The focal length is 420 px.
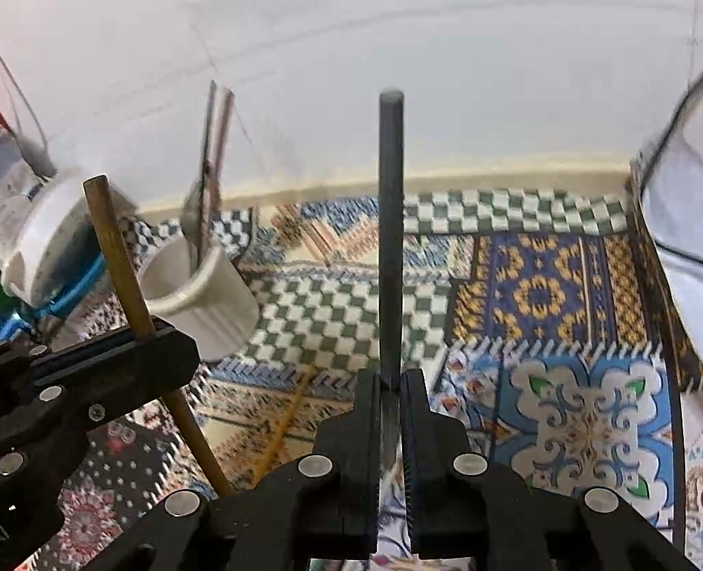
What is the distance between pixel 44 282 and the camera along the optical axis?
0.429 metres

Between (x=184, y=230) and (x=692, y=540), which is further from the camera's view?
(x=184, y=230)

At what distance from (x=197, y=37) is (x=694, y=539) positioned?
1.855 feet

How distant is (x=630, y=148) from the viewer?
1.044 feet

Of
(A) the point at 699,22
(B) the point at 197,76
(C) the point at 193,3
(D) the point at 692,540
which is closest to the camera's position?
(D) the point at 692,540

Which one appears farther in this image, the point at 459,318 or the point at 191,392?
the point at 191,392

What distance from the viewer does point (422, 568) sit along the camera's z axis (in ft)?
0.718

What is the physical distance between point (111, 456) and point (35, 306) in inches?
9.60

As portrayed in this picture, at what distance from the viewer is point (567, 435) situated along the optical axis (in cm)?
24.2

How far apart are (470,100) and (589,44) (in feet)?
0.392

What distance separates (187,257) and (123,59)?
240mm

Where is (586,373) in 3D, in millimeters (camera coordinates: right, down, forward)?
(168, 65, 266)

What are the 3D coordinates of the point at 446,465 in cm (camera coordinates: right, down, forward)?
(1.9, 3.7, 7.9)

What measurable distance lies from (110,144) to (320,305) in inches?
14.33

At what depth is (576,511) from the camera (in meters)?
0.062

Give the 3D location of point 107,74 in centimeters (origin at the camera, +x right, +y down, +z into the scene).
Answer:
(-28.5, -23.7, 38.1)

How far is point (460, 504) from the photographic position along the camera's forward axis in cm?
7.0

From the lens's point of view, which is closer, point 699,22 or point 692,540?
point 692,540

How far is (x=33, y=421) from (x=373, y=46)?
1.145 feet

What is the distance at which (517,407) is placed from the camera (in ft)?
0.876

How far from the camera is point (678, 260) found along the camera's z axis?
0.870 ft

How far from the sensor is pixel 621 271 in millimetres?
308

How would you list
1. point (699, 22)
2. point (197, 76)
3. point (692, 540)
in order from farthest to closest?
point (197, 76) → point (699, 22) → point (692, 540)
